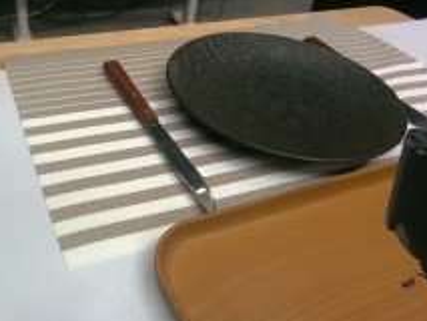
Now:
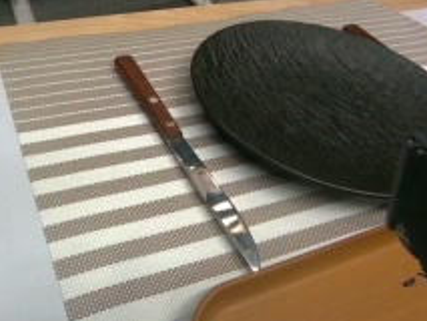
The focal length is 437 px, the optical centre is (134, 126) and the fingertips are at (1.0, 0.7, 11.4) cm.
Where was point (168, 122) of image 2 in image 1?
[147, 111]
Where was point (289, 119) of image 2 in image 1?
[250, 109]
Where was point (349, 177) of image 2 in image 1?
[297, 149]
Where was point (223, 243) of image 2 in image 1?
[188, 199]
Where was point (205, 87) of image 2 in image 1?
[178, 84]
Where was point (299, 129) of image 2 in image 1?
[257, 116]
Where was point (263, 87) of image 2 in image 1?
[229, 84]
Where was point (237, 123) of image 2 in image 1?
[206, 111]
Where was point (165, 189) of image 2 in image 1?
[142, 160]
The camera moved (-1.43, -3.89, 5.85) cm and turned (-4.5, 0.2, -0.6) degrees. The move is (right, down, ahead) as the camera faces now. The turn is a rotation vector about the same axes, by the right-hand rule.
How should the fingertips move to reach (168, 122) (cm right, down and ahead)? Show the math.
Same point in image 1: (147, 111)
Lens distortion: small
Without the rotation = (147, 111) rotated by (4.5, -0.2, 0.6) degrees = (146, 77)
Parallax in y = 77 - 122 = -45 px
Pixels from centre = 77 - 126 = -49 px
Depth = (focal length * move down - pixels from centre * move ahead) / parallax = (437 * (-3.89) - (-49) * 5.85) / (-45) = (-1699.93 - (-286.65)) / (-45) = -1413.28 / (-45) = 31.4 cm
Right of the camera = (x - centre x) * depth / focal length = (168 - 134) * 31.4 / 437 = 2.4 cm
Down from the camera = (y - centre y) * depth / focal length = (122 - 126) * 31.4 / 437 = -0.3 cm
Offset = (right, down, depth) - fingertips = (2.4, -0.3, 31.4) - (1.0, 0.7, 11.4) = (1.4, -1.0, 20.0) cm
Would the fingertips close on that exact spot? no
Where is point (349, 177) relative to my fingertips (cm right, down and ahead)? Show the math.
Same point in image 1: (297, 149)
Lens distortion: small
Without the rotation = (297, 149) rotated by (4.5, -0.2, 0.6) degrees = (295, 116)
Parallax in y = 116 - 177 = -61 px
Pixels from centre = 116 - 126 = -10 px
Depth = (focal length * move down - pixels from centre * move ahead) / parallax = (437 * (-3.89) - (-10) * 5.85) / (-61) = (-1699.93 - (-58.5)) / (-61) = -1641.43 / (-61) = 26.9 cm
Right of the camera ≈ 13.4 cm
Down from the camera ≈ 3.1 cm
Offset = (right, down, depth) - fingertips = (13.4, 3.1, 26.9) - (1.0, 0.7, 11.4) = (12.4, 2.4, 15.5) cm
Would the fingertips close on that exact spot? no
